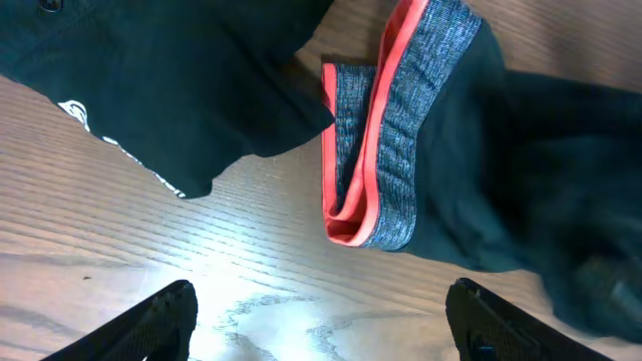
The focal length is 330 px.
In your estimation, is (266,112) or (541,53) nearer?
(266,112)

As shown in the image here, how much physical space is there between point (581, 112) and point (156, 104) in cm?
36.4

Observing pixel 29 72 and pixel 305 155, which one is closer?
pixel 29 72

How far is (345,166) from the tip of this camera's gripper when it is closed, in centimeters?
16.1

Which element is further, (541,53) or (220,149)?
(541,53)

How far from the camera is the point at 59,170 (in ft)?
0.797

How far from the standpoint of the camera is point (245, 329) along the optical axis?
278 millimetres

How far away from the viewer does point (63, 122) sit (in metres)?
0.241

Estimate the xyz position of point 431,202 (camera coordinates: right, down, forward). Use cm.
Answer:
(9.4, 1.8, 28.3)

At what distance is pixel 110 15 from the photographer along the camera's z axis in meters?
0.189

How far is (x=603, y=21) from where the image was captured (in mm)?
313

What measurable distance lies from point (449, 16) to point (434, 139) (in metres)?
0.102

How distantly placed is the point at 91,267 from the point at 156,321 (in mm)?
231

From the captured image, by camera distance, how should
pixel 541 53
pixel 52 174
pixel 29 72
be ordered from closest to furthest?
pixel 29 72 → pixel 52 174 → pixel 541 53

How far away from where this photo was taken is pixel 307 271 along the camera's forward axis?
0.930 feet

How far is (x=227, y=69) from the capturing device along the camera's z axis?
0.203 metres

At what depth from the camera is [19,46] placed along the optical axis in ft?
0.590

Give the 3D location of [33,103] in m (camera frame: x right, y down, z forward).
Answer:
(-0.212, -0.057, 0.236)

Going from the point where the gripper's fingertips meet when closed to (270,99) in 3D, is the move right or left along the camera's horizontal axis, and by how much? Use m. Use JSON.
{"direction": "left", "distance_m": 0.034}

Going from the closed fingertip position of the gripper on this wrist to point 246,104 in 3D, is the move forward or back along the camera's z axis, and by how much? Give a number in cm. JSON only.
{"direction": "forward", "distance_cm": 11.6}

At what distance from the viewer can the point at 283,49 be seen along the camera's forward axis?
0.215 metres

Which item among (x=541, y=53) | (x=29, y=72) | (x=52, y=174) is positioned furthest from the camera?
(x=541, y=53)

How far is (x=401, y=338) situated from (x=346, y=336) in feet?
0.177

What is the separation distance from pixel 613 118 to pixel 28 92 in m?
0.497

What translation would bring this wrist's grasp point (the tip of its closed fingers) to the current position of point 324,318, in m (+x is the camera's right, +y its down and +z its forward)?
(0.002, 0.089, 0.195)

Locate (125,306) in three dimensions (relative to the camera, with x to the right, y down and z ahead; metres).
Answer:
(-0.159, 0.101, 0.259)

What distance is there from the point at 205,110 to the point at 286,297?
170 millimetres
